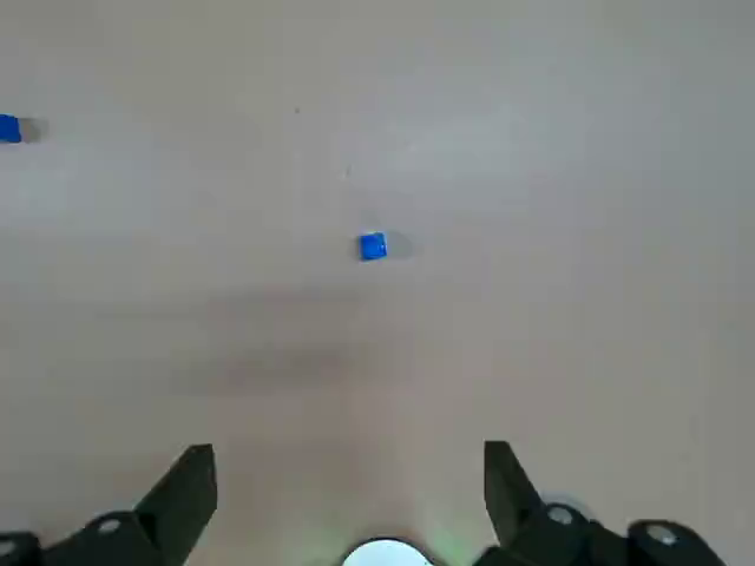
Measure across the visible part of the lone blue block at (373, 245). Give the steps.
True size: about 4.1 cm
Opposite edges: (357, 248), (387, 244)
Size in the image = sqrt((387 - 357)^2 + (248 - 244)^2) = 30 px
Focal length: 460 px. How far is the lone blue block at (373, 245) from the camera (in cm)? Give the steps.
Distance from the camera = focal length * true size / size in the image = 460 * 4.1 / 30 = 62.9 cm
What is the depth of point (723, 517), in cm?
69.4
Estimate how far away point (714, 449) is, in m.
0.675
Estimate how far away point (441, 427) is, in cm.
67.0
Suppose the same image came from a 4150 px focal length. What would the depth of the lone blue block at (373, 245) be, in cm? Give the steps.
Distance from the camera = focal length * true size / size in the image = 4150 * 4.1 / 30 = 567.2 cm
